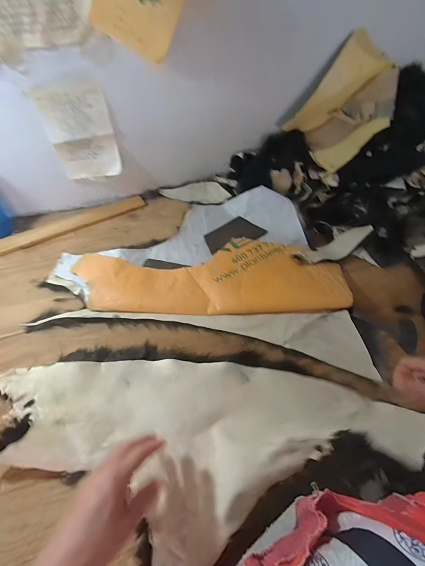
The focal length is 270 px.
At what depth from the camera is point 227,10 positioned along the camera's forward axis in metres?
0.590

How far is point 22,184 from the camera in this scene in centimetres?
65.6

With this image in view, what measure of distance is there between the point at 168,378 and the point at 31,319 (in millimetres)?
323

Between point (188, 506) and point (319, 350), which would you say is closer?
point (188, 506)

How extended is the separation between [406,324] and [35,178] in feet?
3.062

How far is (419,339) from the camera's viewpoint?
0.573m

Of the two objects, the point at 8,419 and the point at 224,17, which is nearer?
the point at 8,419

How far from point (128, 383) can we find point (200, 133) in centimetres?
67.1

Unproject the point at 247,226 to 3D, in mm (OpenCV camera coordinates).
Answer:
(97, -158, 749)

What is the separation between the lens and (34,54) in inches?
18.91

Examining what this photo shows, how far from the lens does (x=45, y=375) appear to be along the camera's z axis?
18.56 inches

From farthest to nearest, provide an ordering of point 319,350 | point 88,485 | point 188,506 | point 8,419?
point 319,350 > point 8,419 > point 188,506 > point 88,485

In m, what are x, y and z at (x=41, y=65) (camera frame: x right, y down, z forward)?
(-0.316, -0.404, 0.496)

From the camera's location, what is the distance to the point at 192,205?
29.79 inches

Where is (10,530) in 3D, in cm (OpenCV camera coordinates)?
(-27.8, 34.1, 36.8)

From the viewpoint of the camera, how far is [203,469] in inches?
15.94

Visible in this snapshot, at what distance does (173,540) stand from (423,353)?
551mm

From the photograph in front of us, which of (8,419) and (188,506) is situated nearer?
(188,506)

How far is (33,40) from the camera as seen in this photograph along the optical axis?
0.466 m

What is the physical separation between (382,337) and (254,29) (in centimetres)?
75.1

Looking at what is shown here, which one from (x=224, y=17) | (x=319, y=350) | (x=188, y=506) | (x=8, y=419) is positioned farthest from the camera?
(x=224, y=17)

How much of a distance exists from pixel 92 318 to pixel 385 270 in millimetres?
705

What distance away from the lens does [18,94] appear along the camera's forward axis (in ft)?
1.690
